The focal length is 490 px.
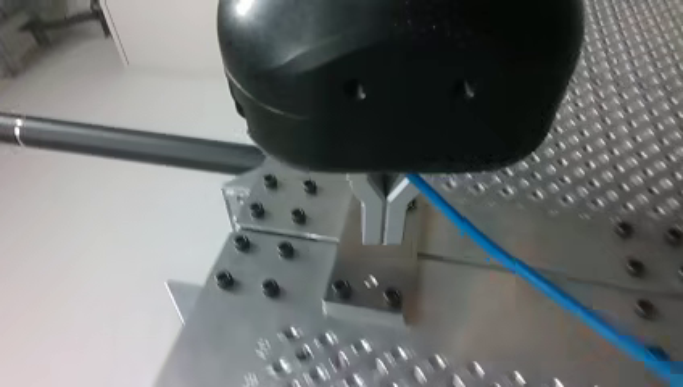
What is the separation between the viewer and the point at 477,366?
0.845ft

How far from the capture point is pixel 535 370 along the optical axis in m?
0.256

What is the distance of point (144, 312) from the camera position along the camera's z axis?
111.2cm

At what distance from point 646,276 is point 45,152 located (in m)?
1.650

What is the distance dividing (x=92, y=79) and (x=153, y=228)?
799 mm

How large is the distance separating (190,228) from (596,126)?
1077 mm

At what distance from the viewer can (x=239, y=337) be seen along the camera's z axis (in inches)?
10.71

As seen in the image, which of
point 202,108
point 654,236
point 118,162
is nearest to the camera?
point 654,236

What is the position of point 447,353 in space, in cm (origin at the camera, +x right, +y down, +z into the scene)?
(5.4, 7.8, 26.3)

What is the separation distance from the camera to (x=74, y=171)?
1436 millimetres

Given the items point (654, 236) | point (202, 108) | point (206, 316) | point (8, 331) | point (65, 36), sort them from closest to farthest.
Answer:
1. point (206, 316)
2. point (654, 236)
3. point (8, 331)
4. point (202, 108)
5. point (65, 36)

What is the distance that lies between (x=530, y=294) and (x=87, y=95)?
1.765 metres

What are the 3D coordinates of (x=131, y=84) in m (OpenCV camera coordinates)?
(-0.759, -0.436, 1.728)

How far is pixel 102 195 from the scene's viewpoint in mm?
1368

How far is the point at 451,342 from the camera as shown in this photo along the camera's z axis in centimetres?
26.7

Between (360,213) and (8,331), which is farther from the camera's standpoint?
(8,331)

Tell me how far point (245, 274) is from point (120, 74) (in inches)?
68.07

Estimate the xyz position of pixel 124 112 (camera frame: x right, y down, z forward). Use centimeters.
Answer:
(-72.9, -31.7, 161.3)

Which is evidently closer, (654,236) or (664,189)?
(654,236)

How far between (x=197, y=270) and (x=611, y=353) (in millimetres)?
1056

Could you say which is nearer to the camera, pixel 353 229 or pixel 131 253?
pixel 353 229

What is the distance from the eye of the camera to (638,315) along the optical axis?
0.909ft

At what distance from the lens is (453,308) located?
283 millimetres
